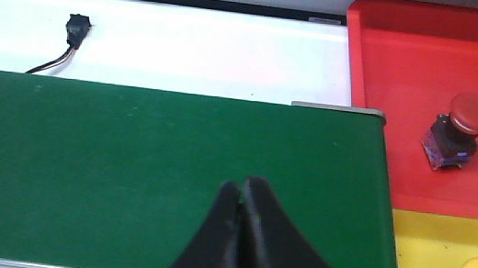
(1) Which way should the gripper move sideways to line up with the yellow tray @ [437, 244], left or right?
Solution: right
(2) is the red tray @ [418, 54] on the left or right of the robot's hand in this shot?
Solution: right
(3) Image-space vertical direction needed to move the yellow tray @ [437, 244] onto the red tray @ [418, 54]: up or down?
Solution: up
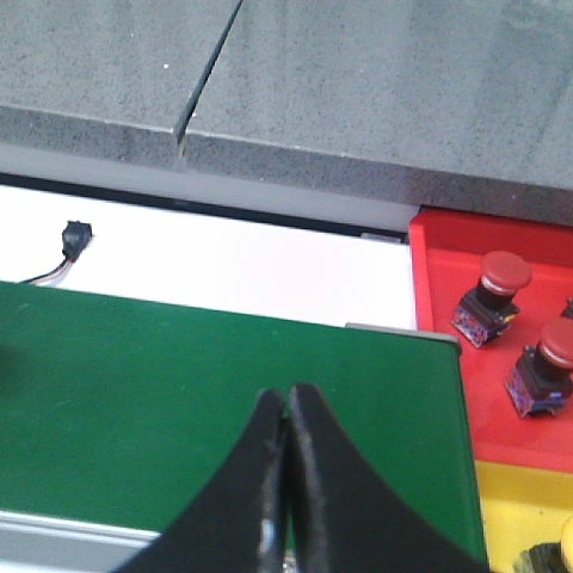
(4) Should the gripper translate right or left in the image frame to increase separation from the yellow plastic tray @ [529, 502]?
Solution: left
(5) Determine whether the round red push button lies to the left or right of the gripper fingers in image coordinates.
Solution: right
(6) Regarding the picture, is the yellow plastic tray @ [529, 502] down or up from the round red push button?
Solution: down
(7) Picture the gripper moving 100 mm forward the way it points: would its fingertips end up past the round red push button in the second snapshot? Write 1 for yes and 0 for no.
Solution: 0
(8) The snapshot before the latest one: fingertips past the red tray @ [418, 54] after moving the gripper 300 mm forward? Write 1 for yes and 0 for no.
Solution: 0
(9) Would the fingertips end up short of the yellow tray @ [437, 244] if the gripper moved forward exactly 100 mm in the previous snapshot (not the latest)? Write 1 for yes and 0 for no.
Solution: 1
